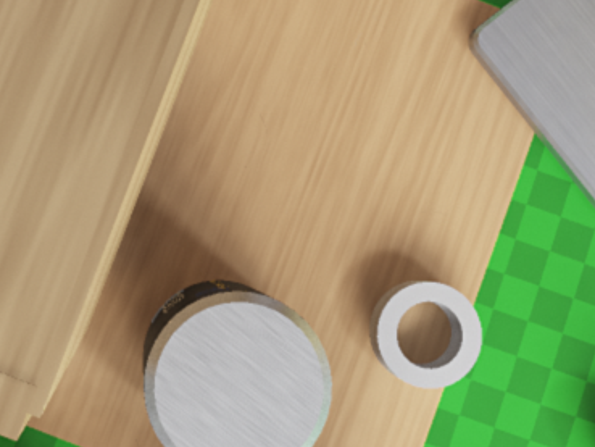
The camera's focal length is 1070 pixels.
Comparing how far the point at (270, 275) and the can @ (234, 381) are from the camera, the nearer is the can @ (234, 381).
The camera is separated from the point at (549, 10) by 54.7 centimetres.
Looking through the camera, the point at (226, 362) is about 42.3 centimetres away.
